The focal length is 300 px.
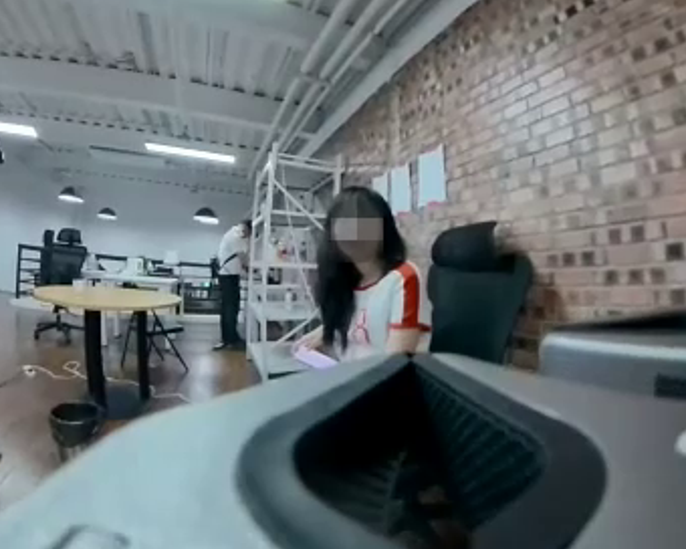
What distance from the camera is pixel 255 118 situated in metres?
3.097

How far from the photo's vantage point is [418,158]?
1.481 m

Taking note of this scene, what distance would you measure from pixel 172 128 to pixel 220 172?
3.301 ft

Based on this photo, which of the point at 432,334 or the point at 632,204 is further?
the point at 432,334

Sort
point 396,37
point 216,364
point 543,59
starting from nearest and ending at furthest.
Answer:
point 543,59
point 396,37
point 216,364

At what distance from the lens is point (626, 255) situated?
61.6 centimetres

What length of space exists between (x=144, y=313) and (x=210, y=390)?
75.5cm

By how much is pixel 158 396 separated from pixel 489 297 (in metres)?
2.245

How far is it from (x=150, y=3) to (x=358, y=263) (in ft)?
7.186

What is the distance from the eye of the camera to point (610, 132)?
603 millimetres

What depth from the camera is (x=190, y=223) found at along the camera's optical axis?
4.522m

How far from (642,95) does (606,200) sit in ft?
1.079

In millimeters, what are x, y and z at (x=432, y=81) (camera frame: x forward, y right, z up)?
(1347, 464, 1021)

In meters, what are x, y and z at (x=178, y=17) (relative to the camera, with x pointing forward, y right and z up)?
(1.491, -1.203, 1.638)

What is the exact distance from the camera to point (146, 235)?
4.277 meters

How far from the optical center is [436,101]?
1325 mm

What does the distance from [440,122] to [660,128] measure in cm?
99.5

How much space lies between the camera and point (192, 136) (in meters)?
4.049

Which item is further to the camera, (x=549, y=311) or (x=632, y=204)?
(x=549, y=311)

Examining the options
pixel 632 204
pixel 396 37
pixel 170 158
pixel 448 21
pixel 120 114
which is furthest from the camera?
pixel 170 158

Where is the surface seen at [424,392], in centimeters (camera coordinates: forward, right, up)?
(10.4, 2.7, -4.2)

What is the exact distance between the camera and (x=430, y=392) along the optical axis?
10.0 centimetres

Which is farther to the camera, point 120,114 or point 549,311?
point 120,114
